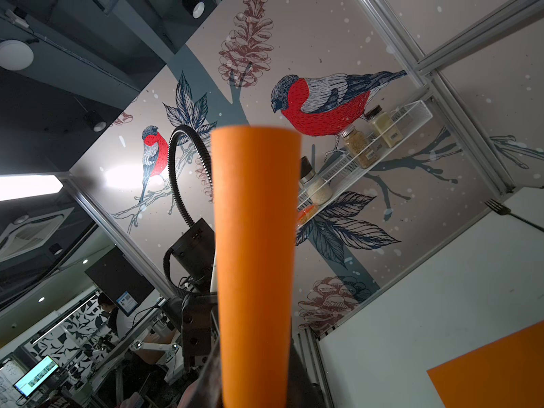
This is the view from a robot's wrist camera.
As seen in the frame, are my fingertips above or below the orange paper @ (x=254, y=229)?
below
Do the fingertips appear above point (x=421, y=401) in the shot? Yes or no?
yes
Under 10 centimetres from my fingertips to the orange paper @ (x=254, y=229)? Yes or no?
yes
